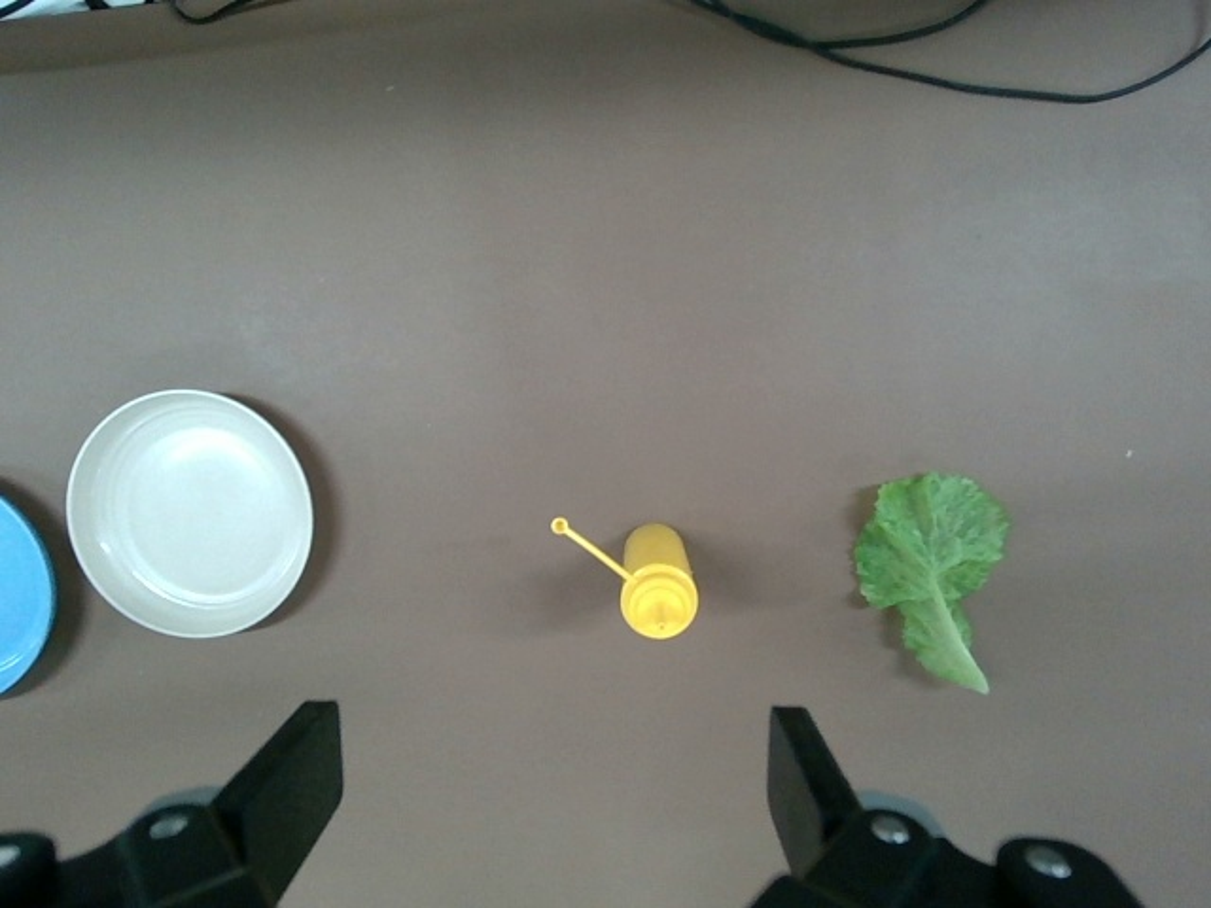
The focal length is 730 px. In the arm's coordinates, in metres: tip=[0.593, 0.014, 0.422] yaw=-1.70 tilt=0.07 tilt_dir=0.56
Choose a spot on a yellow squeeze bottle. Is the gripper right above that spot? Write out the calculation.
Yellow squeeze bottle: pixel (657, 591)
Going straight down, the gripper lands at: (616, 500)
Error right in the image ~ 0.028 m
Error up in the image ~ -0.038 m
Image right, in the arm's axes = (cos(yaw), sin(yaw)) = (cos(-1.70), sin(-1.70)) = (-0.129, -0.992)
Image up, in the arm's axes = (-sin(yaw), cos(yaw)) = (0.992, -0.129)
Move = error right * image right + error up * image up = 0.028 * (-0.129, -0.992) + (-0.038) * (0.992, -0.129) = (-0.041, -0.023) m
New position = tip + move = (0.593, 0.014) + (-0.041, -0.023) = (0.552, -0.009) m
Distance to move = sqrt((-0.041)**2 + (-0.023)**2) = 0.047 m
Lined up (within 0.02 m)? 0.047 >= 0.02, so no
